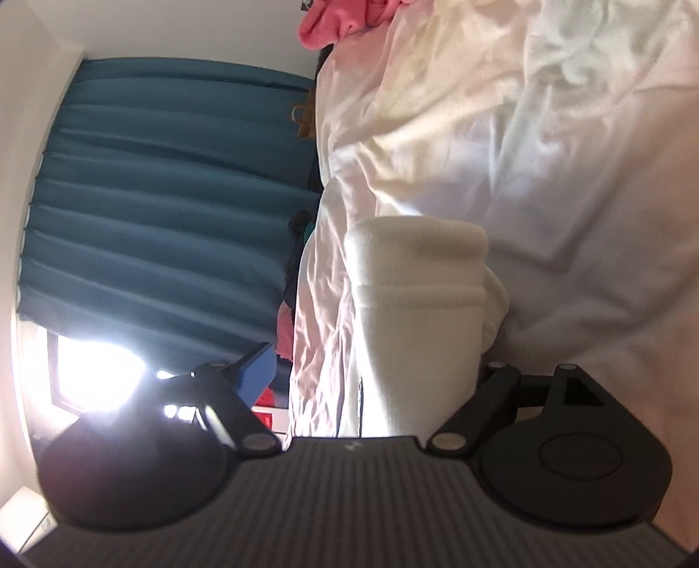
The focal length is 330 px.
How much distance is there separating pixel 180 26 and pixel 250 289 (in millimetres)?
1488

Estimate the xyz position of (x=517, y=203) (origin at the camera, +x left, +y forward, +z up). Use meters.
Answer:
(-0.095, 0.172, 0.040)

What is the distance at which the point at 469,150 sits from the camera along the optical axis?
23.4cm

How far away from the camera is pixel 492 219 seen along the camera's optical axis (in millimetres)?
194

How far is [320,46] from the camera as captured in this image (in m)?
0.560

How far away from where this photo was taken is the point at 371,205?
0.426 m

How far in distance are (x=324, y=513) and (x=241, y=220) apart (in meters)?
1.702

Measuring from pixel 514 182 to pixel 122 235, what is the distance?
6.105ft

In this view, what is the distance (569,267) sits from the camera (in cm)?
13.0

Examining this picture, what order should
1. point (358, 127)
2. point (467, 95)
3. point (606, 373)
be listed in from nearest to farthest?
point (606, 373) → point (467, 95) → point (358, 127)

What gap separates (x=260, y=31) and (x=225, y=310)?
145.3 cm

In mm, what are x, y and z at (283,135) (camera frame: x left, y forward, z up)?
(404, 1655, 758)

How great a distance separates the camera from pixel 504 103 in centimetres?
19.3

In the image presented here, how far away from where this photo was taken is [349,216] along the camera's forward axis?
487mm

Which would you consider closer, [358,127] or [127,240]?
[358,127]

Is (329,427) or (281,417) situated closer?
(329,427)

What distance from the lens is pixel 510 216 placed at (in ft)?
0.581

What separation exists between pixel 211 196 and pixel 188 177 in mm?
177

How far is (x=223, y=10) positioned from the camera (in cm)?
104.3

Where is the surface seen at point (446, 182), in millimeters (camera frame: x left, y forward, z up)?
(-77, 263, 76)

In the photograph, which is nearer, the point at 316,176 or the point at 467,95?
the point at 467,95

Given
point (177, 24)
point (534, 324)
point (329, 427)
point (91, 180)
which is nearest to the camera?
point (534, 324)

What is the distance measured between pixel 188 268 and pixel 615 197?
1748 millimetres
